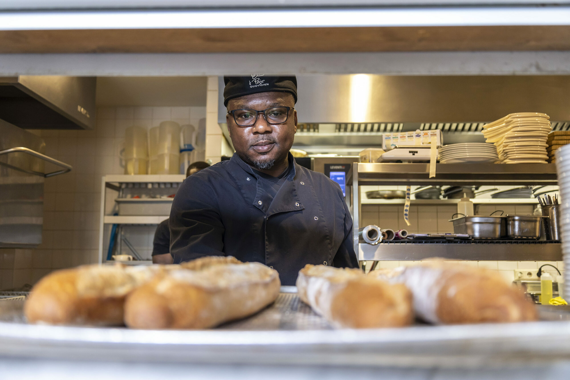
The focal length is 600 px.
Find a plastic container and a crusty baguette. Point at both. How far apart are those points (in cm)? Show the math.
Plastic container: at (165, 149), depth ≈ 315.0 cm
Crusty baguette: at (460, 293), depth ≈ 76.7 cm
Difference across the image ≈ 91.8 cm
Depth difference = 315.0 - 76.7 = 238.3 cm
Distance = √(difference across the image² + depth difference²) = √(91.8² + 238.3²) = 255.4 cm
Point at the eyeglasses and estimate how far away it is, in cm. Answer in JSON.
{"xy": [267, 113], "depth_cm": 143.1}
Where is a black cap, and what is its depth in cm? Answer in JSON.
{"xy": [257, 85], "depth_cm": 140.4}
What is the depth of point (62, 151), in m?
3.481
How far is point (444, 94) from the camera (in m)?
2.560
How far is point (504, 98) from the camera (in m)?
2.575
